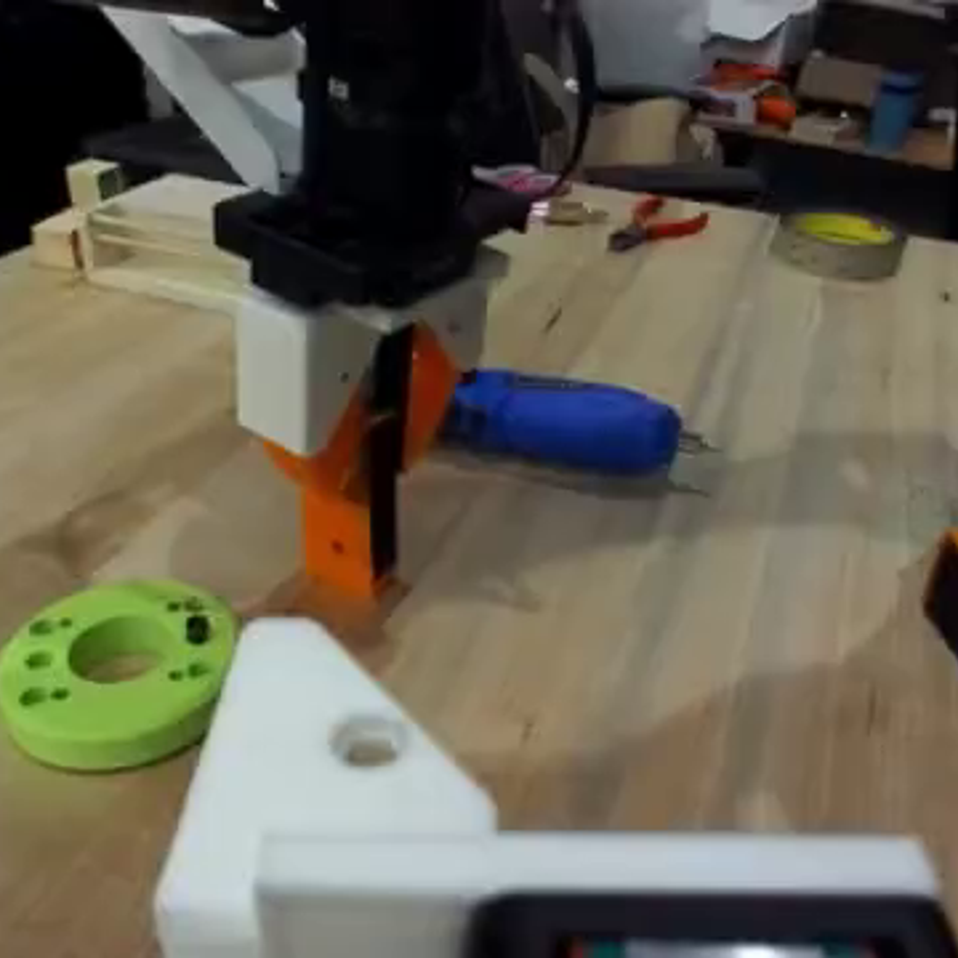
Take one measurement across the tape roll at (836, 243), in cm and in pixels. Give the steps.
True span ≈ 10.3 cm
Edges: (774, 234), (900, 255)
Span in the image = √((900 − 774)² + (255 − 234)²) = 128 px
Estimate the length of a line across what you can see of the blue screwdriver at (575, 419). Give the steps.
True span ≈ 4.6 cm
Edges: (568, 468), (581, 381)
Span in the image = √((581 − 568)² + (468 − 381)²) = 88 px
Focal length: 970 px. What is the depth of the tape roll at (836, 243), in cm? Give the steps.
Depth = focal length × true span ÷ span in the image = 970 × 10.3 ÷ 128 = 78.1 cm
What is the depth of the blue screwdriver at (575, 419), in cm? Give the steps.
Depth = focal length × true span ÷ span in the image = 970 × 4.6 ÷ 88 = 50.7 cm
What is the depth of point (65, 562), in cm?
44.0
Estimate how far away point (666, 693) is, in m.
0.392
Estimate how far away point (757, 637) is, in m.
0.423
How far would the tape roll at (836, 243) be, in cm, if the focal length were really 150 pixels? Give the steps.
Depth = focal length × true span ÷ span in the image = 150 × 10.3 ÷ 128 = 12.1 cm
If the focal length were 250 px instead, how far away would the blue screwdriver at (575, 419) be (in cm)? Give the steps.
Depth = focal length × true span ÷ span in the image = 250 × 4.6 ÷ 88 = 13.1 cm
